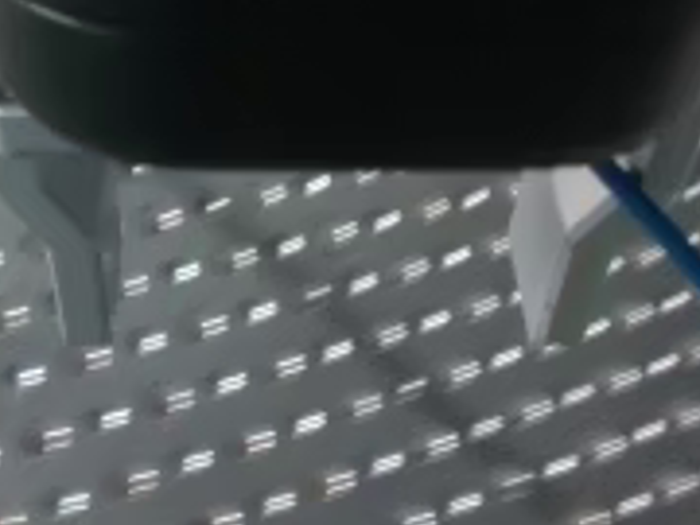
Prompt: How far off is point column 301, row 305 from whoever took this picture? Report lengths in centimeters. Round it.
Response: It's about 28 centimeters away.

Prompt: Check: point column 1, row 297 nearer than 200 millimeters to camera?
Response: nope

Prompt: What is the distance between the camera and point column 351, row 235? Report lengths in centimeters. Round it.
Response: That's 29 centimeters.

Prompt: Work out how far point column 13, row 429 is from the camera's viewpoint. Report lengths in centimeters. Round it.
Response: It's about 24 centimeters away.

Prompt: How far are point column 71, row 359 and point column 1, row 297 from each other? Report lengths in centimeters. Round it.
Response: Looks like 2 centimeters.

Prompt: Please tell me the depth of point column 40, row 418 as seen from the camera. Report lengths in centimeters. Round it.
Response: Around 24 centimeters.

